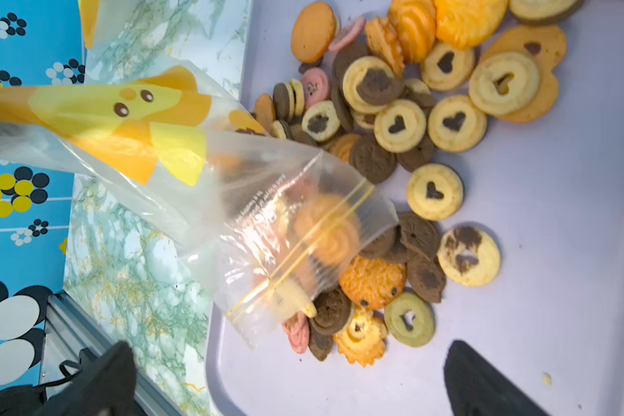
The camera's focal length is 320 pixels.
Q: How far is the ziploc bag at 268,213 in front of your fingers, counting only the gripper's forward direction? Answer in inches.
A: 3.1 in
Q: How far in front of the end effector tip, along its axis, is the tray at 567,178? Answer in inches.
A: 3.1 in
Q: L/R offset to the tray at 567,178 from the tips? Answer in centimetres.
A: right 13.9 cm
